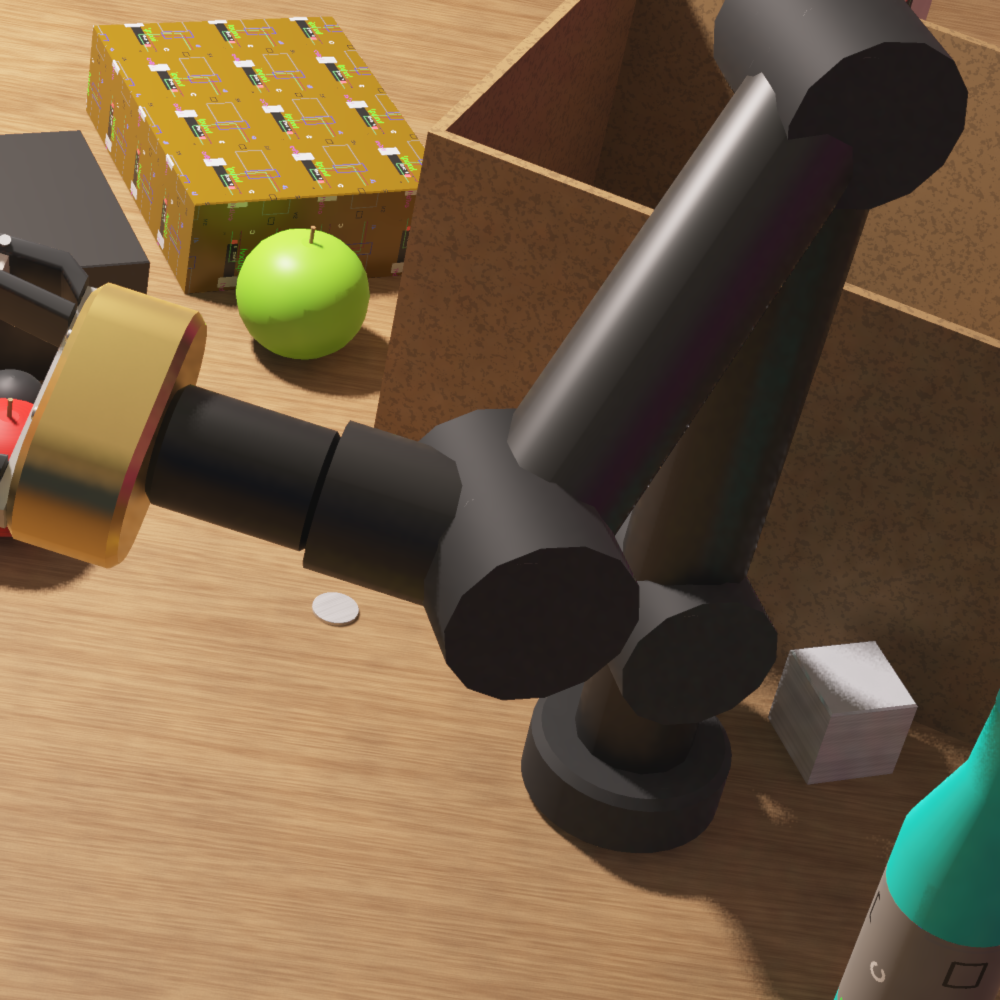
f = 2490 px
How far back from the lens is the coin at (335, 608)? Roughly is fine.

1.2 m

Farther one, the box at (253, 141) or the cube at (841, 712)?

The box

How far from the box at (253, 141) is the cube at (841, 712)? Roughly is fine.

0.5 m

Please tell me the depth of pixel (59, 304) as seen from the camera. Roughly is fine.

0.9 m

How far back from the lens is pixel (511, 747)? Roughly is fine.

1.2 m

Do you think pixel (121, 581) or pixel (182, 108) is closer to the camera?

Pixel (121, 581)

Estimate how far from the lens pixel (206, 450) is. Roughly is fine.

0.9 m

